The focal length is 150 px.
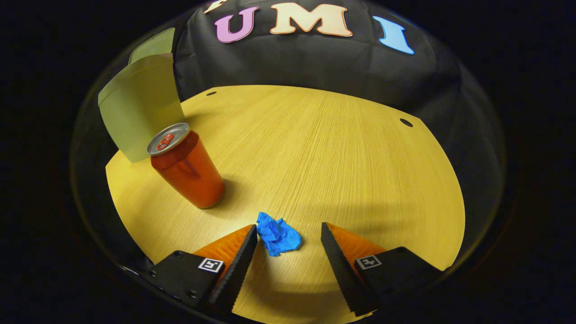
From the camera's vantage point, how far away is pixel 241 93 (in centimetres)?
52.5

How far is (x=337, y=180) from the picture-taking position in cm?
20.9

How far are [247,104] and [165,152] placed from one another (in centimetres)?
40.1

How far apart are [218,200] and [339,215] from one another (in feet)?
0.528

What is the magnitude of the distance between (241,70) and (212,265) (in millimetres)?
883

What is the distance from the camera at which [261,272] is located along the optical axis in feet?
0.413

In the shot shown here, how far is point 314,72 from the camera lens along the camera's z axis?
500 millimetres

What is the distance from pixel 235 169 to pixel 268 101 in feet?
1.111

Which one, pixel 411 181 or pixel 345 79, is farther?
pixel 345 79

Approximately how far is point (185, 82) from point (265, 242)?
3.906ft

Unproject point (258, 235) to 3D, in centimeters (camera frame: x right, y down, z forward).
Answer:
(-2.8, 7.3, 14.9)

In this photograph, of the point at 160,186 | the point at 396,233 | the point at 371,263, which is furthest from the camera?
the point at 160,186

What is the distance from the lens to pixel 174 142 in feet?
0.343

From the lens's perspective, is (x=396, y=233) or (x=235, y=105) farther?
(x=235, y=105)

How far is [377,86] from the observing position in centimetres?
44.0

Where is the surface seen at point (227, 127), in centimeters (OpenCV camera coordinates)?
(-13.6, -13.4, 31.9)

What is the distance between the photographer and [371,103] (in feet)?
1.541

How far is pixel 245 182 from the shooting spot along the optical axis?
210 millimetres

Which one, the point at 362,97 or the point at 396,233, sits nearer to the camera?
the point at 396,233

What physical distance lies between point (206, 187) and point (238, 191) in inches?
1.97

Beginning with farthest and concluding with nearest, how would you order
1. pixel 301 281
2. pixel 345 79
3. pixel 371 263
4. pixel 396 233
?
pixel 345 79, pixel 396 233, pixel 301 281, pixel 371 263

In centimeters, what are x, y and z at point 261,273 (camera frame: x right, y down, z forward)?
(-2.5, 12.0, 12.5)

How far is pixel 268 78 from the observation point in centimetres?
59.2
